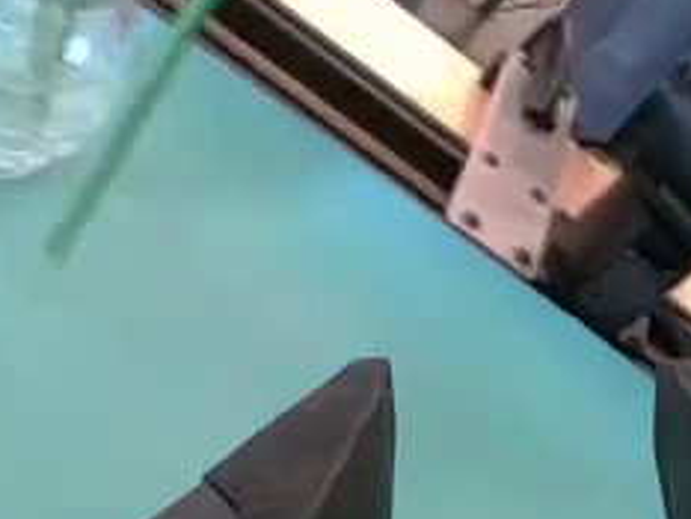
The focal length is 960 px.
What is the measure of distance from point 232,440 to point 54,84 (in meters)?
0.129

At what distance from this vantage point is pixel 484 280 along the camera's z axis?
43.7cm

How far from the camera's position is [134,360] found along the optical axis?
32.6 cm

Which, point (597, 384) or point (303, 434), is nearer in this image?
point (303, 434)

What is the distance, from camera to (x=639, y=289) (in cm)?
42.0

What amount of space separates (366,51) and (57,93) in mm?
232

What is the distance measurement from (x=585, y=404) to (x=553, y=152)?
15.4cm

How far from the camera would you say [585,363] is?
1.450 feet

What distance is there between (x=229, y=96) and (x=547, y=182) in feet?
0.579

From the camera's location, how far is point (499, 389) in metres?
0.404

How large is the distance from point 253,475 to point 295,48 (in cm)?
41.0

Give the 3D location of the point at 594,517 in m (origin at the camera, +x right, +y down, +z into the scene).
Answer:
(0.103, 0.106, 0.388)

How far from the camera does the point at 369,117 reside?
1.554 ft

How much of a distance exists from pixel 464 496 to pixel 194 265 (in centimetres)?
13.2

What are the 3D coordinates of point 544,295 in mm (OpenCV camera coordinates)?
(92, 16, 438)

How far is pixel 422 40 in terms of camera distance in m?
0.568

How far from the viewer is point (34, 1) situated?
11.65 inches

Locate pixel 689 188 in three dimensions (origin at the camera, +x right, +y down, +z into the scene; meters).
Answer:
(0.142, -0.029, 0.384)

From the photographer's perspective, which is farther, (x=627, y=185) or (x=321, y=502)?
(x=627, y=185)

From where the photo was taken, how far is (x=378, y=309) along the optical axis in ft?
1.293
